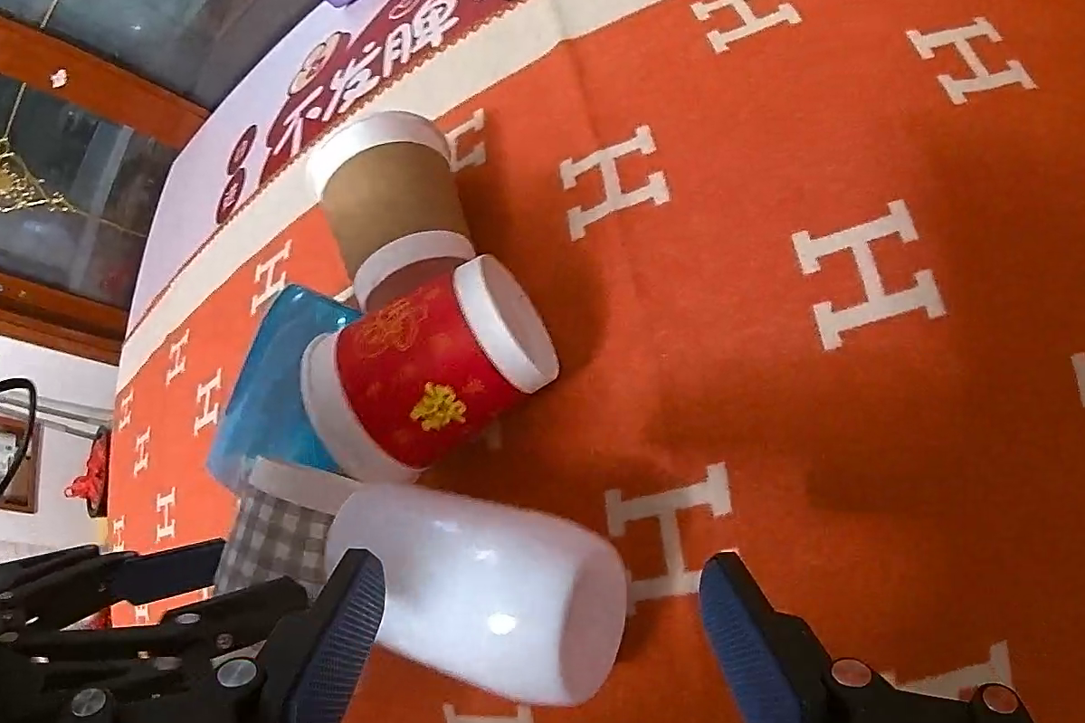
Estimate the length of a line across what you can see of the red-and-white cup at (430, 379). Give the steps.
True size ≈ 5.7 cm
Edges: (390, 301), (462, 441)
Apparent size = sqrt((462 - 390)^2 + (441 - 301)^2) = 157 px
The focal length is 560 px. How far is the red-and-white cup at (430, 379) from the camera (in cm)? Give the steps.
Distance from the camera = focal length * true size / apparent size = 560 * 5.7 / 157 = 20.3 cm
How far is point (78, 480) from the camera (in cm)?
121.1
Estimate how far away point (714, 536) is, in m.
0.179
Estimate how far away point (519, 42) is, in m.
0.278
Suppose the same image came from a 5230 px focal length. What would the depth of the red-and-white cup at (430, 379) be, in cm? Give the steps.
Distance from the camera = focal length * true size / apparent size = 5230 * 5.7 / 157 = 189.9 cm
